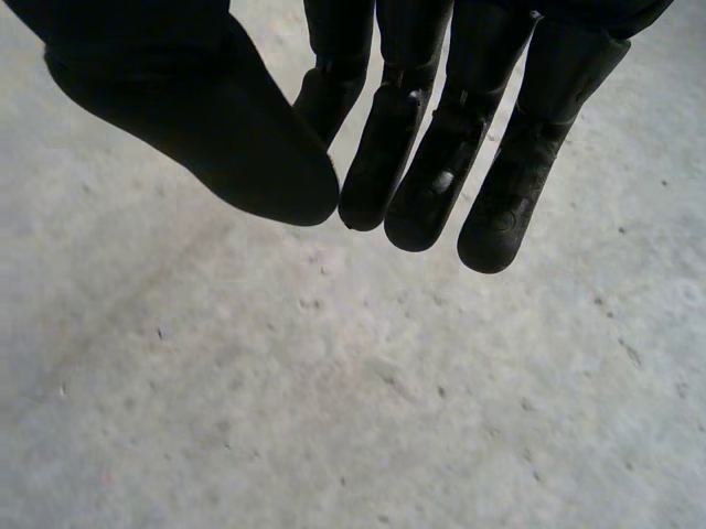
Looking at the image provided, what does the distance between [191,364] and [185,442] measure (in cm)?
8.3

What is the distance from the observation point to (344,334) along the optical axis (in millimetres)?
527

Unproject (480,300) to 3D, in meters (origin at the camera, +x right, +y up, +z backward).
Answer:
(0.171, -0.051, -0.566)

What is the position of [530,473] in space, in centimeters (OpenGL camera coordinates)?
(20.9, -24.6, -49.9)

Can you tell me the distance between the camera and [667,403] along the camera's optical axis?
54.9cm

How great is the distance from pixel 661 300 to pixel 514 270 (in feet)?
0.710

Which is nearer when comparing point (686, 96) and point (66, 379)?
point (66, 379)

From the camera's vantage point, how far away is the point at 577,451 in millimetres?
514

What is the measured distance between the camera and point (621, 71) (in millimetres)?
753

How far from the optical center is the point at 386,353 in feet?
1.725

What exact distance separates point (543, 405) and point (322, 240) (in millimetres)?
341

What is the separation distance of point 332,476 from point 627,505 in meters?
0.346

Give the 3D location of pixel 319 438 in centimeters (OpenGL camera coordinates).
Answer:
(-3.3, -19.7, -48.2)

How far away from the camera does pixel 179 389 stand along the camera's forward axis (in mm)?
481

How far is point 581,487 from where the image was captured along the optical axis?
19.69 inches

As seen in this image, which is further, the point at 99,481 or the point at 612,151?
the point at 612,151

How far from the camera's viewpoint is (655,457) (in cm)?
52.3

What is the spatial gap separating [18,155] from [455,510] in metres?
0.683

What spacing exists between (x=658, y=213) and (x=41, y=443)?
0.855 m

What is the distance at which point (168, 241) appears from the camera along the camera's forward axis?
21.18 inches

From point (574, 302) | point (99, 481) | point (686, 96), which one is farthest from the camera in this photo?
point (686, 96)

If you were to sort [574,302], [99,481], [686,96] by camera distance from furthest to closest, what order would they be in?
[686,96], [574,302], [99,481]

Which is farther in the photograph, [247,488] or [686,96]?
[686,96]
